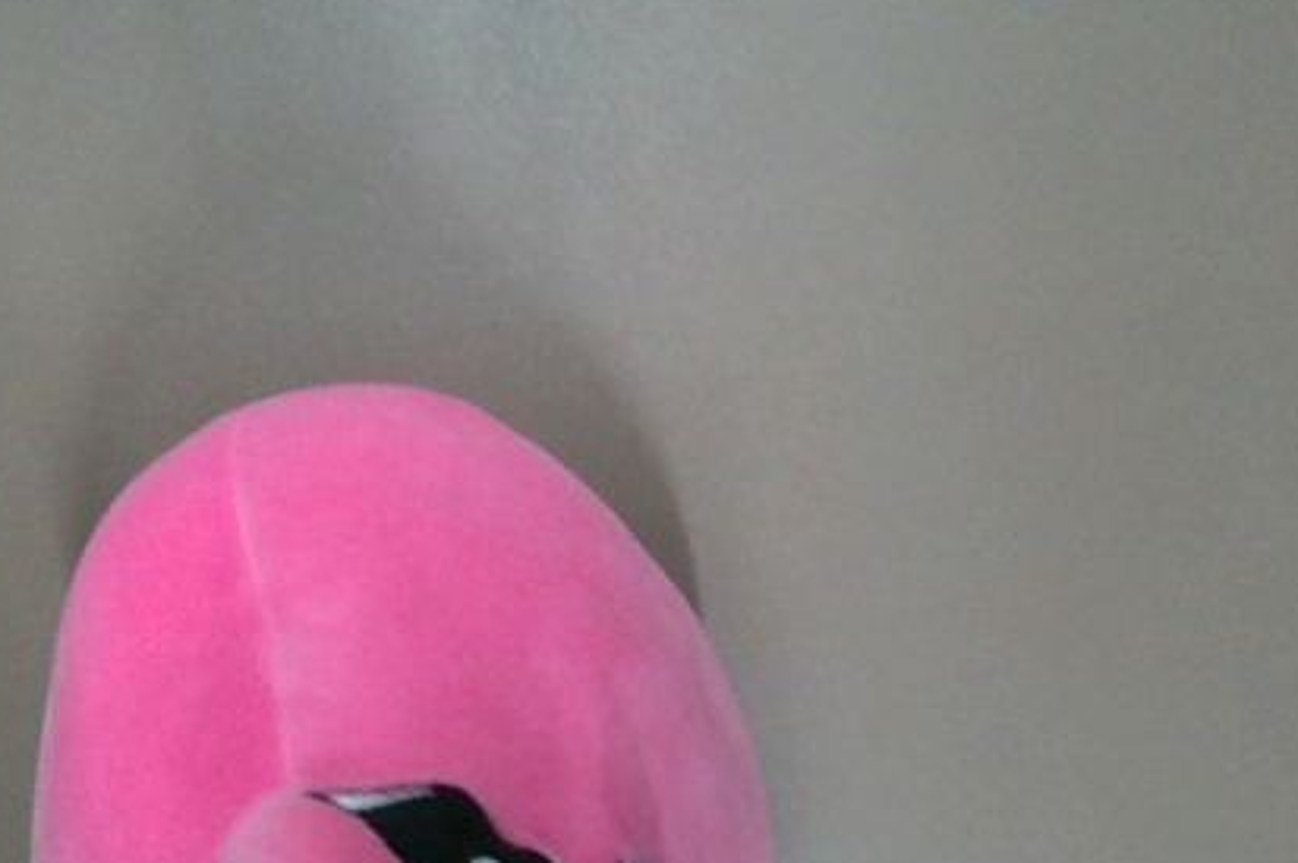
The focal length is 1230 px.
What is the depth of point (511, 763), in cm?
17.2
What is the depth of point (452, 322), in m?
0.29
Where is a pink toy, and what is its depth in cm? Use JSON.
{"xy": [385, 703], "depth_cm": 17.2}
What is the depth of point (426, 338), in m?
0.29
